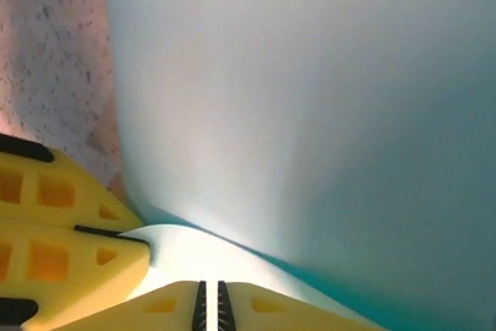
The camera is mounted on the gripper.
What is the paper near (326,36)'s position relative to the fingertips, in the tool frame? Give it in cm. Answer: Right by 2.0 centimeters; up by 4.9 centimeters; forward by 1.5 centimeters
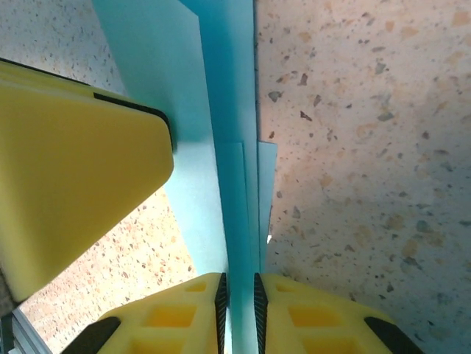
What is the folded layers near (228,110)'s position relative to the fingertips, in the tool frame? Give it in cm. Answer: Left by 0.4 centimeters; up by 5.1 centimeters; forward by 2.4 centimeters
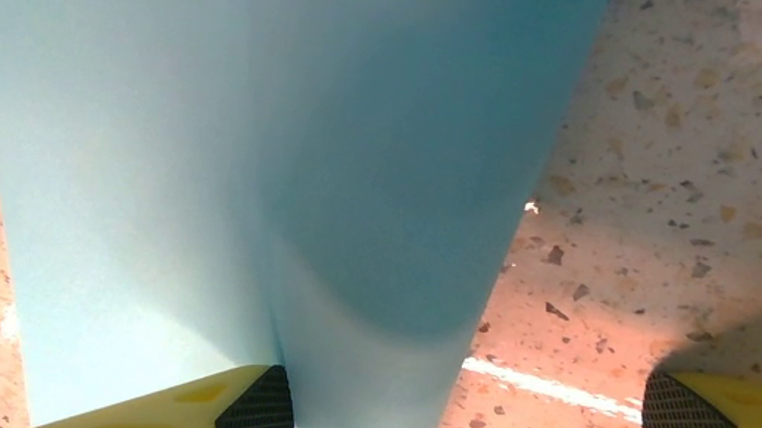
What is the paper near (287,41)'s position relative to the fingertips, in the tool frame? Give it in cm. Answer: Left by 2.4 centimeters; up by 5.5 centimeters; forward by 0.6 centimeters
